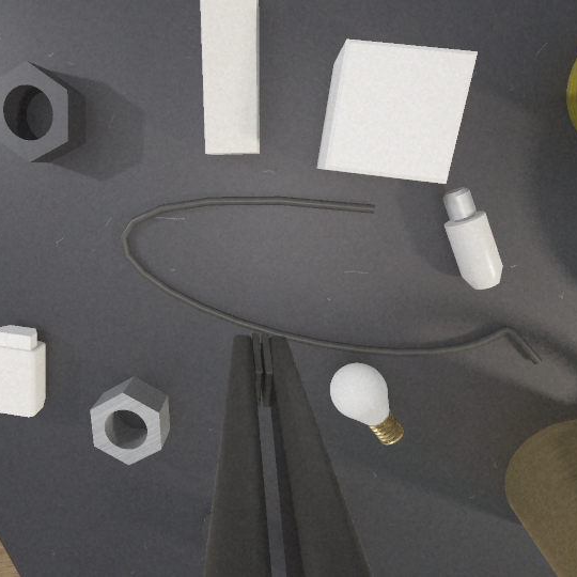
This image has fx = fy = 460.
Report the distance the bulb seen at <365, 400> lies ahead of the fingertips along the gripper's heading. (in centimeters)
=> 3.6 centimeters
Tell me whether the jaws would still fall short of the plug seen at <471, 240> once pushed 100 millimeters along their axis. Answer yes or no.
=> no
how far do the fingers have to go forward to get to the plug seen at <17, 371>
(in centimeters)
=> 6.7 centimeters
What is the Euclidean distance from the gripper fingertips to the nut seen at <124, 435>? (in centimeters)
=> 13.7 centimeters
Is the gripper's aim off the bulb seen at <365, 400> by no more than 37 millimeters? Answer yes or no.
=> no
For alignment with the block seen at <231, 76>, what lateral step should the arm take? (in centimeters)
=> left by 1.1 centimeters
